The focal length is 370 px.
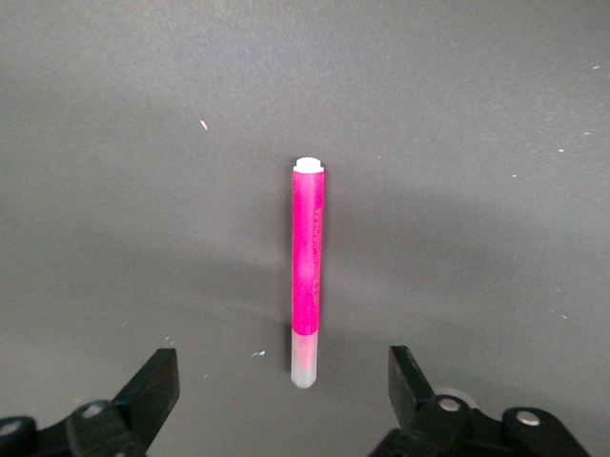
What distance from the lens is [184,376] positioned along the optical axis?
231 millimetres

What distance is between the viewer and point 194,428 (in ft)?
0.797

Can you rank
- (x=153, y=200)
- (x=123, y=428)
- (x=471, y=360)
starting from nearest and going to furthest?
(x=123, y=428), (x=153, y=200), (x=471, y=360)

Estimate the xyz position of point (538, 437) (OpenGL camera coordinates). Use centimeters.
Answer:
(5.7, -5.0, -9.0)

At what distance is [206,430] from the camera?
0.243 meters

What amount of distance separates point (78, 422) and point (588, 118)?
24.0 centimetres

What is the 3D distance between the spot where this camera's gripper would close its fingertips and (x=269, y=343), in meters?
0.059

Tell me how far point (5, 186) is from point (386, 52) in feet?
0.697

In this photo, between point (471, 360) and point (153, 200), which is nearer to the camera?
point (153, 200)

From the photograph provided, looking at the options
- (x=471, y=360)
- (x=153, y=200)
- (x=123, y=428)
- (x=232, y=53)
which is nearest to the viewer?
(x=123, y=428)

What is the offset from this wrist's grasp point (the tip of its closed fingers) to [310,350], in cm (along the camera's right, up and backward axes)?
(1.2, -0.7, -5.0)

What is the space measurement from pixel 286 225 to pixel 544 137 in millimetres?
137

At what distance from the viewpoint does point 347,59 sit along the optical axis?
175 millimetres

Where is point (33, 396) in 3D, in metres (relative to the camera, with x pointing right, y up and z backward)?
(-0.180, -0.108, -0.241)

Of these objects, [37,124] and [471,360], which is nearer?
[37,124]

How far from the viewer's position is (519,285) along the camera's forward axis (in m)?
0.204

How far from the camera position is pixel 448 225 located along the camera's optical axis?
0.644ft

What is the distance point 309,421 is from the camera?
23.7cm

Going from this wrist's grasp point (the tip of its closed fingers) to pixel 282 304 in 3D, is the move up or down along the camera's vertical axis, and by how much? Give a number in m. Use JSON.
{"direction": "up", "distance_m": 0.021}

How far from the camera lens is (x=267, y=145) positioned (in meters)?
0.188

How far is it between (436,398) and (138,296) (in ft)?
0.572

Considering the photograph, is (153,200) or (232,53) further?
(153,200)

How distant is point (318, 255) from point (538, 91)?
0.134m

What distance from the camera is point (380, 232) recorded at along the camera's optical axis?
19.9 cm

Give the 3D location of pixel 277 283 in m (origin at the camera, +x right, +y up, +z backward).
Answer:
(-0.017, -0.029, -0.210)

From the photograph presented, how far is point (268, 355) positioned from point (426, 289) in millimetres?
102

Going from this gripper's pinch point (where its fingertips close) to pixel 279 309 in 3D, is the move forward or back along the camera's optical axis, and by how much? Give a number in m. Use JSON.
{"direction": "forward", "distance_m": 0.051}
